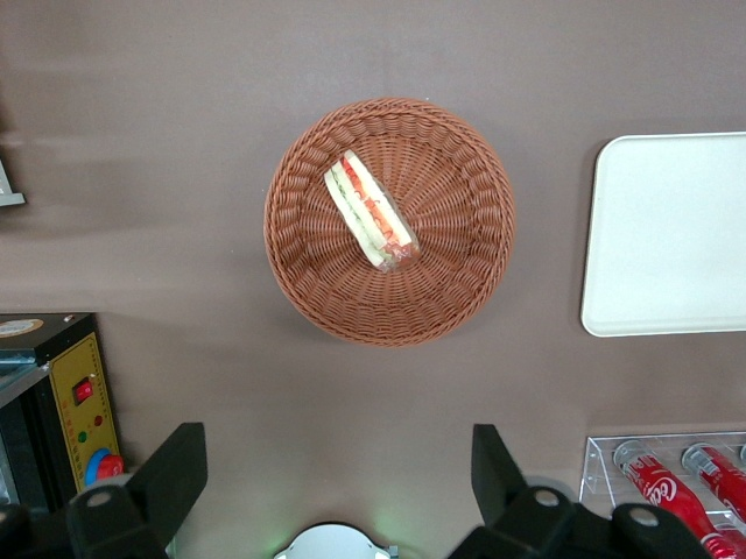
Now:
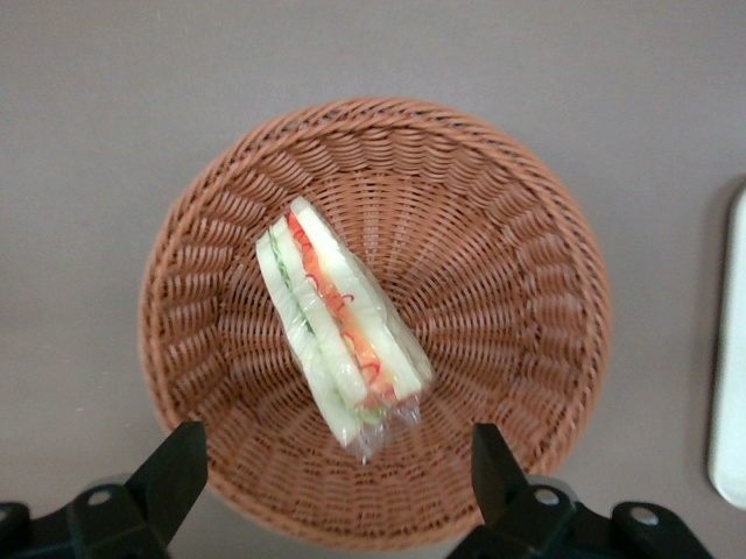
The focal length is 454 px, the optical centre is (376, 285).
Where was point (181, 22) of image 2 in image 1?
[280, 46]
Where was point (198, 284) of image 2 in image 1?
[292, 198]
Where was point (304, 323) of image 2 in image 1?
[354, 214]
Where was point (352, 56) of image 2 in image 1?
[378, 66]
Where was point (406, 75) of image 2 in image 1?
[408, 78]
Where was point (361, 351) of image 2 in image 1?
[384, 225]
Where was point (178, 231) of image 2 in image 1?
[287, 167]
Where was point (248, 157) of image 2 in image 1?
[325, 129]
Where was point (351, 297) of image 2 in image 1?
[378, 201]
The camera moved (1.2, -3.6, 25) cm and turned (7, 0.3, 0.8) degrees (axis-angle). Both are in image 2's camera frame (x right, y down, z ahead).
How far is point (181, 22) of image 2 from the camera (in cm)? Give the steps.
In image 1: (280, 46)
Lens distortion: small
With the camera's turn undone = (280, 46) rotated by (-7, -0.3, -0.8) degrees = (280, 114)
Parallax in x = 280 - 181 = 99 px
Pixels from centre = 280 - 376 = -96 px
Depth = (focal length * move right - pixels from centre * move ahead) / parallax = (454 * 1.2 - (-96) * 25) / 99 = (544.8 - (-2400)) / 99 = 2944.8 / 99 = 29.7 cm
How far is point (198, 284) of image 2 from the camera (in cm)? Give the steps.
In image 1: (292, 198)
Lens distortion: small
With the camera's turn undone = (292, 198) rotated by (-7, -0.3, -0.8) degrees = (290, 256)
Parallax in x = 290 - 198 = 92 px
Pixels from centre = 290 - 376 = -86 px
Depth = (focal length * move right - pixels from centre * move ahead) / parallax = (454 * 1.2 - (-86) * 25) / 92 = (544.8 - (-2150)) / 92 = 2694.8 / 92 = 29.3 cm
